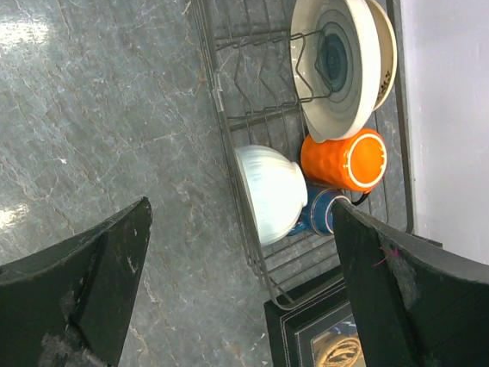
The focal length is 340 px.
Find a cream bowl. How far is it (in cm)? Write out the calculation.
Pixel: (386, 40)
Opposite edges: (378, 3), (387, 95)
Apparent span = sqrt((387 - 378)**2 + (95 - 3)**2) = 92 px
True span ~ 10.4 cm
Depth = focal length * true span / apparent span = 340 * 10.4 / 92 = 38.4 cm
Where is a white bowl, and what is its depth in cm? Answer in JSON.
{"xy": [269, 190], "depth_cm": 34.4}
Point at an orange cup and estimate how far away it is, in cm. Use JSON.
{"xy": [350, 161], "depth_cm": 41.9}
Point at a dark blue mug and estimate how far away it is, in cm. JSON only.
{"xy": [320, 213], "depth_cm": 41.6}
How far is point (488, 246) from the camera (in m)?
0.600
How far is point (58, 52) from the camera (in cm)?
34.6
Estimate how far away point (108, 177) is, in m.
0.382
